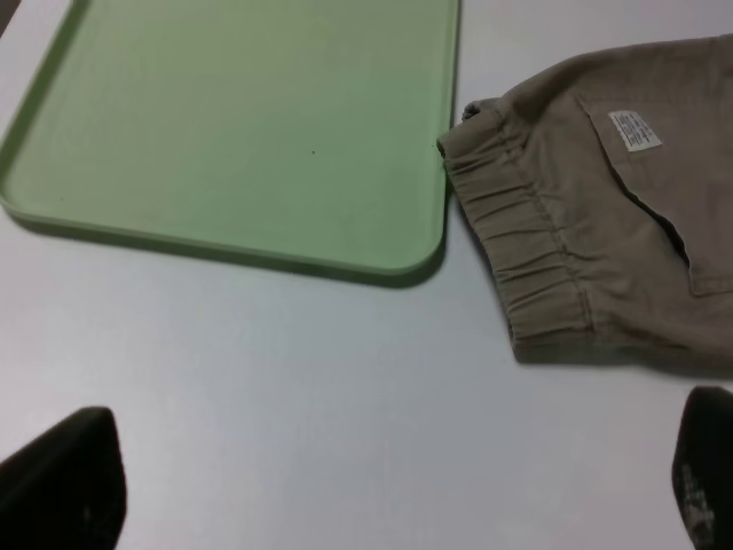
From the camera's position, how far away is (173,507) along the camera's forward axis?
327mm

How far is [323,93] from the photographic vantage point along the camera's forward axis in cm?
46.4

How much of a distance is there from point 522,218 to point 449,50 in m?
0.164

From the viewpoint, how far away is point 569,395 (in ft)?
1.240

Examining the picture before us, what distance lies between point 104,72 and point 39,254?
0.139 meters

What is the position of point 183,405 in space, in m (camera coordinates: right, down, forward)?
(-0.091, 0.067, 0.352)

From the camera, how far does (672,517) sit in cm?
35.1

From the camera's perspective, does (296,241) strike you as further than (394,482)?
Yes

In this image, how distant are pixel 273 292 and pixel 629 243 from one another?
19.8cm

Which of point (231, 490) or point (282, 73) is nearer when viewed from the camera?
point (231, 490)

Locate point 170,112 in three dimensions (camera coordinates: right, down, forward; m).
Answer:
(-0.124, -0.100, 0.444)

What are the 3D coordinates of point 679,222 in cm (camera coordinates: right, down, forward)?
(17.7, -2.7, 39.5)

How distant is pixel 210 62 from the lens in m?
0.468

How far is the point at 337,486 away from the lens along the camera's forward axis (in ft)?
1.114

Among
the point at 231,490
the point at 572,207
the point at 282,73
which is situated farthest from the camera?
the point at 282,73

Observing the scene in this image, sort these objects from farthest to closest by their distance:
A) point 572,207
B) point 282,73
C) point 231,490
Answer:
point 282,73, point 572,207, point 231,490

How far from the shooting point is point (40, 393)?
0.347m

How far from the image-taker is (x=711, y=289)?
38.2 cm

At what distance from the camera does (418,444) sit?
0.355 metres

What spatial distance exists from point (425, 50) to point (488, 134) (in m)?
0.116

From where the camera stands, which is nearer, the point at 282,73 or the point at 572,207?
the point at 572,207

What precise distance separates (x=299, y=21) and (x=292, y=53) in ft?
0.106
